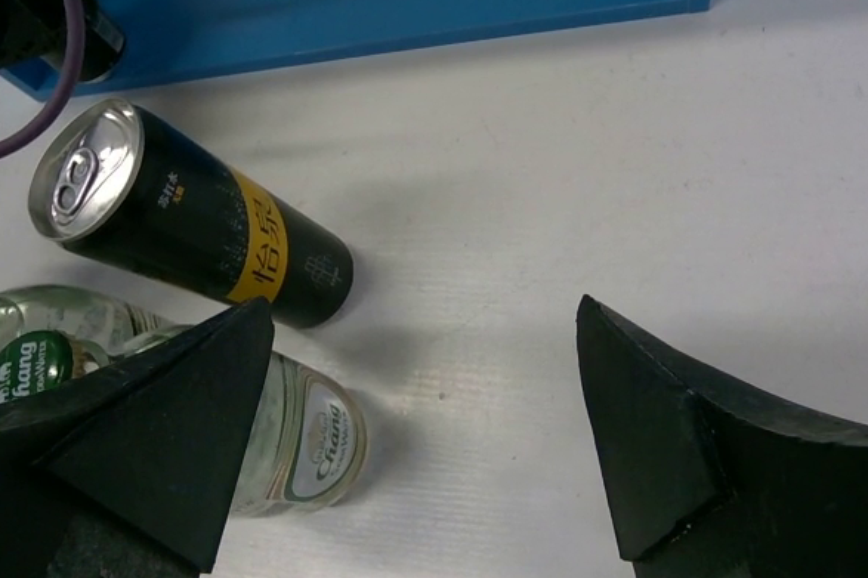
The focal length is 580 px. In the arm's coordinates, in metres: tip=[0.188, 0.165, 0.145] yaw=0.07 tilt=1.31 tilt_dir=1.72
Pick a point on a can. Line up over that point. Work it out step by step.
Can: pixel (194, 232)
Where the gripper would land: (523, 403)
Gap right in the picture ≈ -0.098 m
Gap up in the picture ≈ 0.048 m
Picture right, in the arm's axes = (cos(yaw), sin(yaw)) = (cos(0.07), sin(0.07)) = (0.998, 0.070)
Picture up, in the arm's axes = (-sin(yaw), cos(yaw)) = (-0.070, 0.998)
Move = gap right × picture right + gap up × picture up = -0.098 × (0.998, 0.070) + 0.048 × (-0.070, 0.998) = (-0.101, 0.041) m
Target = tip + move = (0.188, 0.165) + (-0.101, 0.041) = (0.087, 0.206) m
Distance to move = √((-0.101)² + 0.041²) = 0.109 m
Lined up already (within 0.02 m)? 0.109 ≥ 0.02, so no
